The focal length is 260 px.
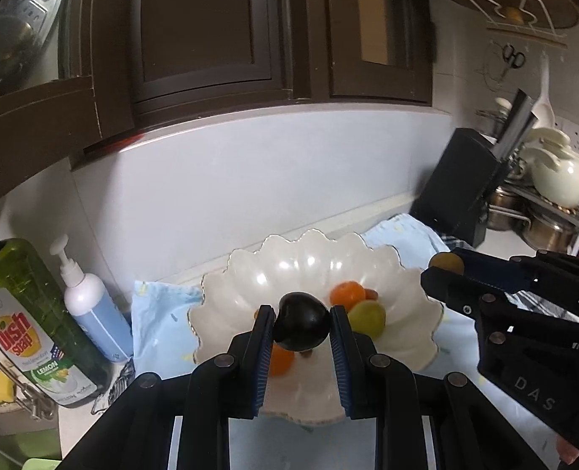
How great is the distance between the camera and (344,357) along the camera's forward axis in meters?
0.08

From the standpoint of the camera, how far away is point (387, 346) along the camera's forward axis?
268mm

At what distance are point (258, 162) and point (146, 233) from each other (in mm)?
177

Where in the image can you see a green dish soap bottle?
(22,318)

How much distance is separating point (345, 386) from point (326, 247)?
32.3 centimetres

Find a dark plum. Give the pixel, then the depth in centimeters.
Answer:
(302,325), 11.0 centimeters

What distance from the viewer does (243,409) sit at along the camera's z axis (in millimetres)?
63

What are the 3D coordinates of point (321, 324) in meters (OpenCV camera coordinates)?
(0.015, 0.041, 0.114)

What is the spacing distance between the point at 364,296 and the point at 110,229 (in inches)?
13.31

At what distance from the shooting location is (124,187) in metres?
0.26

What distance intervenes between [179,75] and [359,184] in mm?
383

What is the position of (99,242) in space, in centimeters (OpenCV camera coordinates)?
(-24.3, 0.7, 26.6)

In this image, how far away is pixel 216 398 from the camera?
6.0cm

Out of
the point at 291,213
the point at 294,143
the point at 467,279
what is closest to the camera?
the point at 467,279

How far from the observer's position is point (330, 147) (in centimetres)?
39.1

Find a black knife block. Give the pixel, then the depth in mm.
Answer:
(458, 188), 410 mm

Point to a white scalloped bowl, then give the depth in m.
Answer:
(313, 255), 0.390 m

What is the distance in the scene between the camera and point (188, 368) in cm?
27.3

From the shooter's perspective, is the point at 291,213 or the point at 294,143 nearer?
the point at 294,143

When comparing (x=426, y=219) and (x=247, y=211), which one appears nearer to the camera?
(x=247, y=211)

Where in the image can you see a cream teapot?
(559,179)

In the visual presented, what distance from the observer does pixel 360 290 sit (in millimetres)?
318
